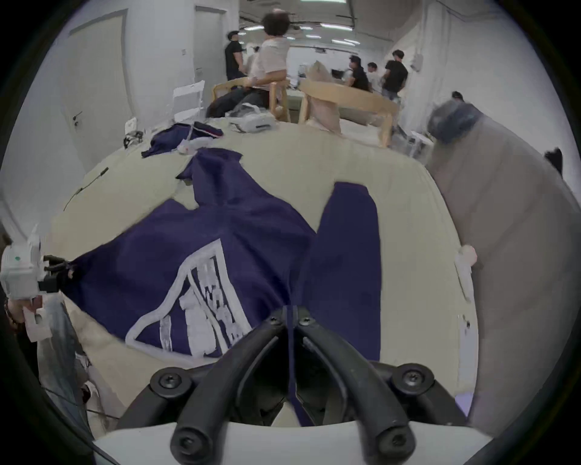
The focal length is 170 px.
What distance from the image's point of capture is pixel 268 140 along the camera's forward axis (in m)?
0.627

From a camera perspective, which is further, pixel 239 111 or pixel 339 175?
pixel 239 111

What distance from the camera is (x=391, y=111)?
0.658 m

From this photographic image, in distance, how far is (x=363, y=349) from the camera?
20.7 cm

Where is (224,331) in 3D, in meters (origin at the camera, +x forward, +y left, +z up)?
(0.211, 0.095, -0.142)

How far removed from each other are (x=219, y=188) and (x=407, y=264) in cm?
46.8

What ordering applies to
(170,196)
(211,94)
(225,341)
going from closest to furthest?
(225,341) → (170,196) → (211,94)

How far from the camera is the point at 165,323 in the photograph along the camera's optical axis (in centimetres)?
19.8

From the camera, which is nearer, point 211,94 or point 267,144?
point 267,144

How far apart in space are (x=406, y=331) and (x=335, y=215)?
0.281 metres

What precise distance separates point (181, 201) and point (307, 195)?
317 millimetres

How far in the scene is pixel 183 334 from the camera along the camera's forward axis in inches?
7.75

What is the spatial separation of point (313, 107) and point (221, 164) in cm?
59.0

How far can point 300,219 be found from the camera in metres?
0.347

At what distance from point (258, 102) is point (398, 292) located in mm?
1305

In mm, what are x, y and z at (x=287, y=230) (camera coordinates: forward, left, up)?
(321, 6, 5)

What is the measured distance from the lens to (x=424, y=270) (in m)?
0.301

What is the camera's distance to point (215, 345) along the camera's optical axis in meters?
0.197

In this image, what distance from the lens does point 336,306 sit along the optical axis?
0.823ft

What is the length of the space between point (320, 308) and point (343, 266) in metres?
0.087

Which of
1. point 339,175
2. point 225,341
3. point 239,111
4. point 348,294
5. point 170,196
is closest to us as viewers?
point 225,341

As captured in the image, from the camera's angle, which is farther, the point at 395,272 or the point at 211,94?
the point at 211,94

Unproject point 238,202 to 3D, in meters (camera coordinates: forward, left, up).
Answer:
(0.363, 0.114, 0.068)
